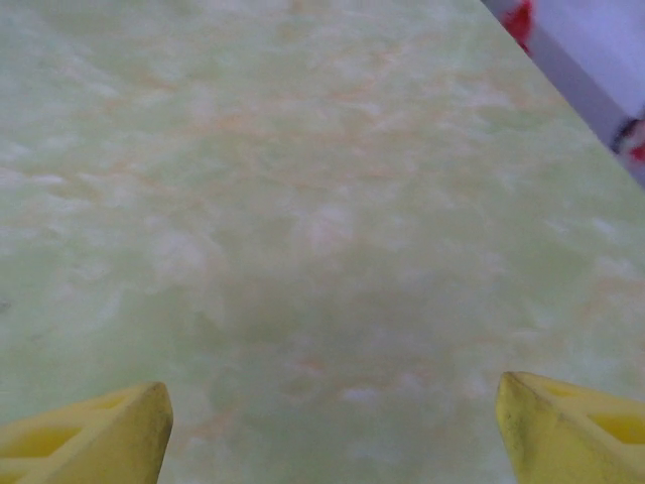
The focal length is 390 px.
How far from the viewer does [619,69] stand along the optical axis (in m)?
0.30

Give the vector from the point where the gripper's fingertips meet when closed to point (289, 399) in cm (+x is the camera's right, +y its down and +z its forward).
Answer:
(-1.7, 2.9, 7.1)

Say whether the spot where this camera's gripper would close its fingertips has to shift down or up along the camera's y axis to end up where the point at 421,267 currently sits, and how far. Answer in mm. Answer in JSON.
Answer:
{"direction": "up", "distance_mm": 23}

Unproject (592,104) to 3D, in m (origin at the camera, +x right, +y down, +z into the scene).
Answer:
(0.223, -0.116, 0.325)

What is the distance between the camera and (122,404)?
78 millimetres

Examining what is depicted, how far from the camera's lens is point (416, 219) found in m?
0.22

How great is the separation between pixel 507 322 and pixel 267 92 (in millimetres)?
212

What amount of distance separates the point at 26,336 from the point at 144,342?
51 mm

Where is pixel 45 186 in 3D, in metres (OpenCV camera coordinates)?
(-0.156, -0.032, 0.216)

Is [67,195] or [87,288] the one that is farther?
[67,195]

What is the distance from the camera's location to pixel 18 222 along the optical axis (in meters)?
0.20

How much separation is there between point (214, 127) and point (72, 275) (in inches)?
4.78

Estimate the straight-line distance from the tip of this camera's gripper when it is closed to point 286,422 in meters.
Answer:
0.08

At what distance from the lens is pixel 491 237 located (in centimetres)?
21.8

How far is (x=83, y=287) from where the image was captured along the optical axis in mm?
185

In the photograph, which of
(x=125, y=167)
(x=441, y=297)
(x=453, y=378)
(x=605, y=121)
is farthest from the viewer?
(x=605, y=121)

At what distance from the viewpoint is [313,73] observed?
11.45 inches

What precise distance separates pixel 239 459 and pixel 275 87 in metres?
0.23

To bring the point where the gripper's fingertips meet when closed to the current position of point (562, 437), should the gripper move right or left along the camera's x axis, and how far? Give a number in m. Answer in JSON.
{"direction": "right", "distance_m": 0.041}

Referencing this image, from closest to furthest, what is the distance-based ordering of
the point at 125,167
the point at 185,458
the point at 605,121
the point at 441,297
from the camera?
1. the point at 185,458
2. the point at 441,297
3. the point at 125,167
4. the point at 605,121

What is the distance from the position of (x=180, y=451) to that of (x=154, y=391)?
8.1cm

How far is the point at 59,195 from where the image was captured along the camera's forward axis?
21.4cm

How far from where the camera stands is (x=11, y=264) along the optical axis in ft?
0.62

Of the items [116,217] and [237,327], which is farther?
[116,217]

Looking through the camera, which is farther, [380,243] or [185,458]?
[380,243]

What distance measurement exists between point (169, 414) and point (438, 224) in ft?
0.56

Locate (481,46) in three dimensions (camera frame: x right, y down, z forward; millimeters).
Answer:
(132, -166, 329)
